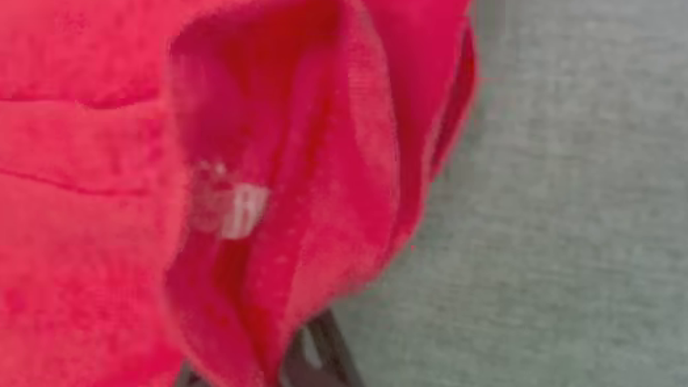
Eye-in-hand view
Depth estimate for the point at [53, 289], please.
0.12m.
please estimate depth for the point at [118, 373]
0.11m.
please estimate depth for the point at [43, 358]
0.12m.
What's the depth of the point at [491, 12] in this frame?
0.12m.
